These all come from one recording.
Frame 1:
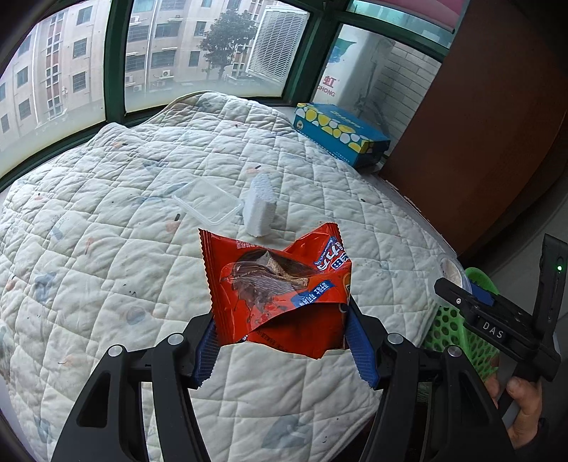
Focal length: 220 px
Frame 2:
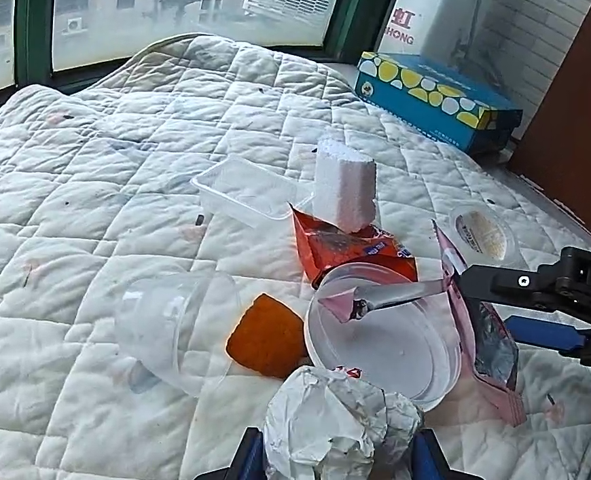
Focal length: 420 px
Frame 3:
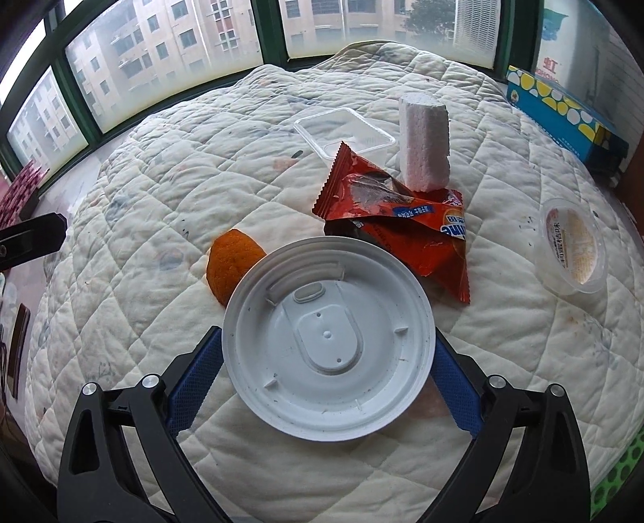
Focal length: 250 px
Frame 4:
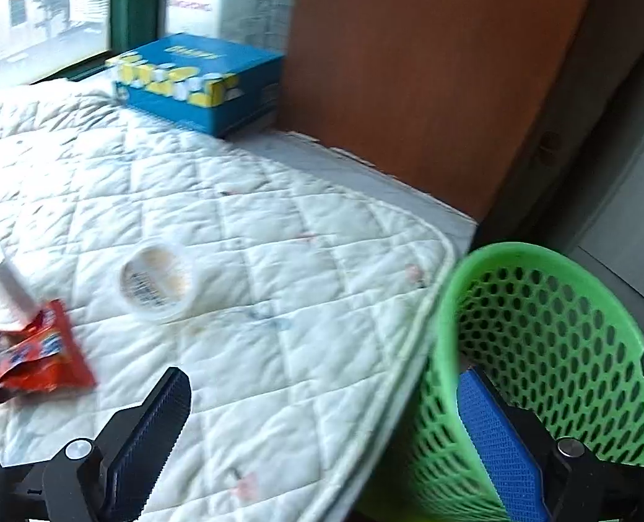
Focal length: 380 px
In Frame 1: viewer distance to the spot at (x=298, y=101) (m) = 0.717
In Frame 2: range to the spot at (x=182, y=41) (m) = 0.585
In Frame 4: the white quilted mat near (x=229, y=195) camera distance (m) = 0.386
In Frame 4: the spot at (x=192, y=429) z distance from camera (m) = 0.226
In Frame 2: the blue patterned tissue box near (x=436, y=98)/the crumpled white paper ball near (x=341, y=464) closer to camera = crumpled white paper ball
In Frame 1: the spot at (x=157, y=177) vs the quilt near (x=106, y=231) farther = spot at (x=157, y=177)
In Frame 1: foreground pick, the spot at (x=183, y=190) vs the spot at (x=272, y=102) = spot at (x=183, y=190)
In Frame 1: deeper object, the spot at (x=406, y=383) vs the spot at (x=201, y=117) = spot at (x=201, y=117)
